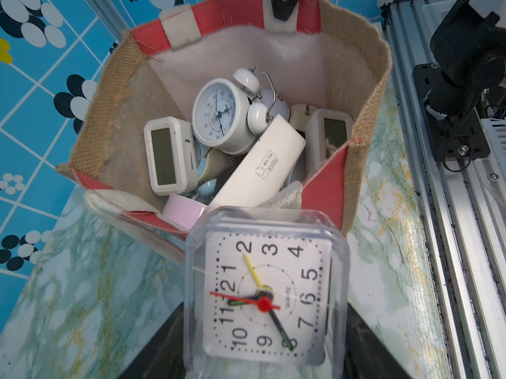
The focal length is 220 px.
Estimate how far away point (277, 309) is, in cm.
7.9
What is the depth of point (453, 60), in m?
0.29
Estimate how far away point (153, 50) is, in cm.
27.1
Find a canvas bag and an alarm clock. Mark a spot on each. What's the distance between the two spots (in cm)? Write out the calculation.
Canvas bag: at (323, 53), depth ≈ 24.2 cm
Alarm clock: at (267, 263), depth ≈ 7.9 cm
Gap across the image ≈ 17.4 cm
Depth gap = 24.2 − 7.9 = 16.3 cm
Distance = √(gap across the image² + depth gap²) = √(17.4² + 16.3²) = 23.8 cm
